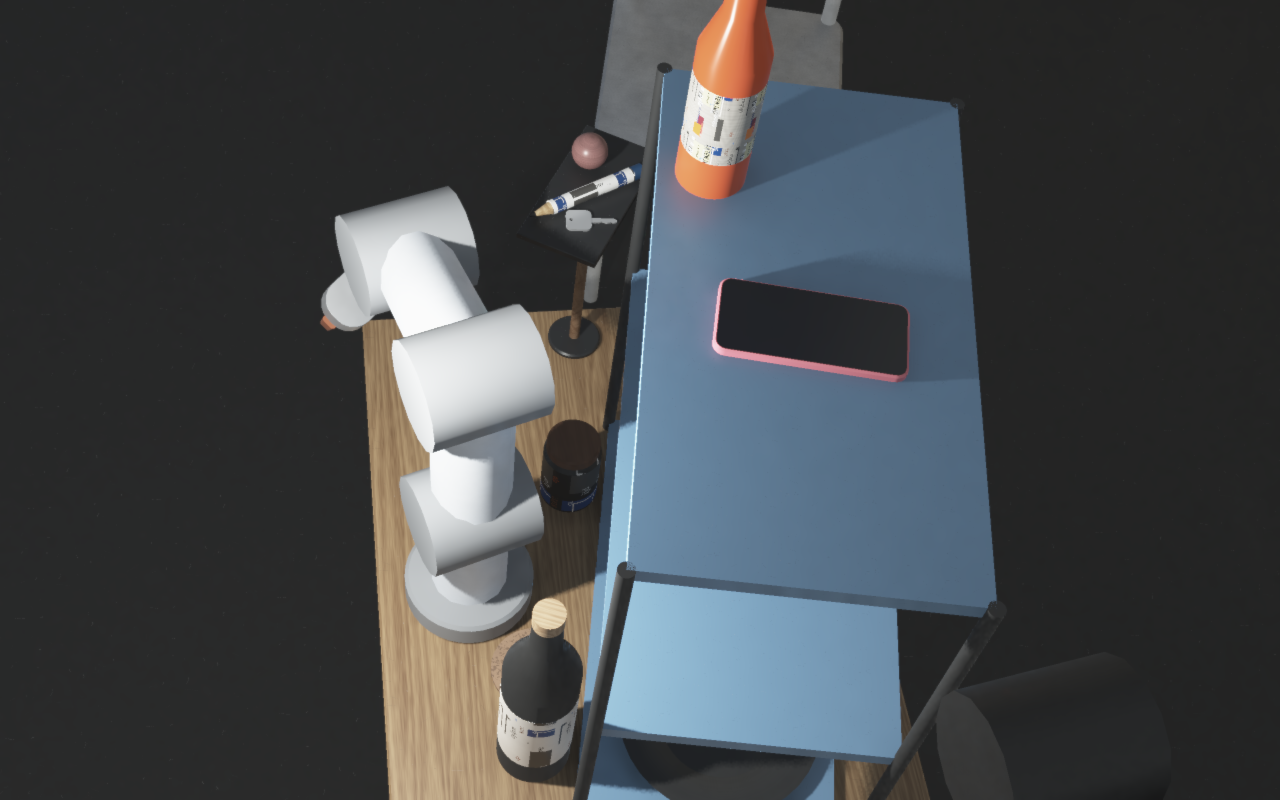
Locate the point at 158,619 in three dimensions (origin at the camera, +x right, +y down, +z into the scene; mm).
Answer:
(-811, 370, 2617)

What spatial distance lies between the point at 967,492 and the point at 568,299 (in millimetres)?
2006

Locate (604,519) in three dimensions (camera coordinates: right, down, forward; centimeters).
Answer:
(-4.0, 13.4, 174.8)

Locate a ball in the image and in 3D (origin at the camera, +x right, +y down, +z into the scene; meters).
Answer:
[589, 150], at (-0.054, -0.269, 1.677)

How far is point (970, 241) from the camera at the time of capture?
330.3 centimetres

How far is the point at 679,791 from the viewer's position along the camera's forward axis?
5.119 ft

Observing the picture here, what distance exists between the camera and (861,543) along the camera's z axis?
111.5 centimetres

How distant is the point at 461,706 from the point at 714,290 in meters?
0.611

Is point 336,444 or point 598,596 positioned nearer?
point 598,596

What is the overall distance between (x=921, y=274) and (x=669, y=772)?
0.604m

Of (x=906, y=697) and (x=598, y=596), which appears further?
(x=906, y=697)

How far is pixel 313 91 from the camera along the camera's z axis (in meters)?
3.352

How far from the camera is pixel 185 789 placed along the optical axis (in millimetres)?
2457

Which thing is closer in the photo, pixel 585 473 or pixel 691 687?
pixel 691 687

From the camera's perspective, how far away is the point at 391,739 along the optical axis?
1.591 metres

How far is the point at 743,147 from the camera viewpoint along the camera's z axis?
1.249 meters

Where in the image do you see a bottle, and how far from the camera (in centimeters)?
[539, 697], 142.2 centimeters

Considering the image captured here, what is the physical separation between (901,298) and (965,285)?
58mm

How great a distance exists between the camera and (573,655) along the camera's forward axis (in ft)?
4.708
